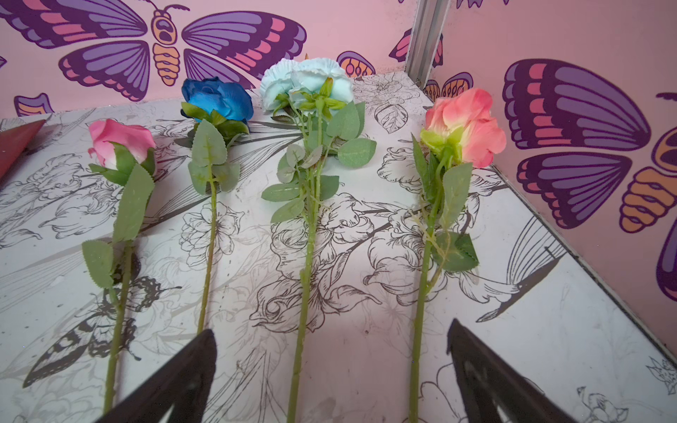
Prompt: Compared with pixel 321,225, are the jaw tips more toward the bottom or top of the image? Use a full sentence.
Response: The jaw tips are nearer the bottom of the image than pixel 321,225.

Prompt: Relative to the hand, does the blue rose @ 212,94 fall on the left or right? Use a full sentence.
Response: Relative to my fingers, the blue rose @ 212,94 is on my left.

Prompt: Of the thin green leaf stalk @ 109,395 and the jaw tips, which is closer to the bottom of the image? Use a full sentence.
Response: The thin green leaf stalk @ 109,395 is closer to the bottom edge than the jaw tips.

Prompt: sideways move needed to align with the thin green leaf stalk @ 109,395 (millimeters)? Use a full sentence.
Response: The lateral move that lines the hand up with the thin green leaf stalk @ 109,395 is 130 mm left.

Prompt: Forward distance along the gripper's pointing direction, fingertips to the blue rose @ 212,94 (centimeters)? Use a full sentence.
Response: The approach-axis offset between the TCP and the blue rose @ 212,94 is 20.9 cm.

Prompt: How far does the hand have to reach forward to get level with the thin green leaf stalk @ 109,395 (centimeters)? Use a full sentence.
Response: The forward offset of the thin green leaf stalk @ 109,395 from the gripper's fingertips along the gripper's axis is 1.7 cm.

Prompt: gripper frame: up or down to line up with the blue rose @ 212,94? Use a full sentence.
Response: In the gripper's frame, the vertical direction toward the blue rose @ 212,94 is up.

